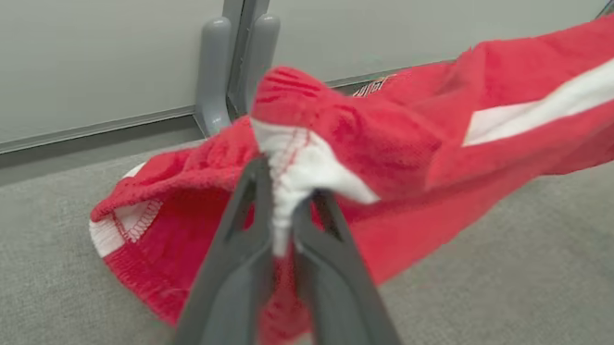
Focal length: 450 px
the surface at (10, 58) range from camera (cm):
47.8
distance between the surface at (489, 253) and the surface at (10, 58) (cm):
51.2
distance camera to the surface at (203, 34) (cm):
57.9
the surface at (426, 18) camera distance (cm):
79.8
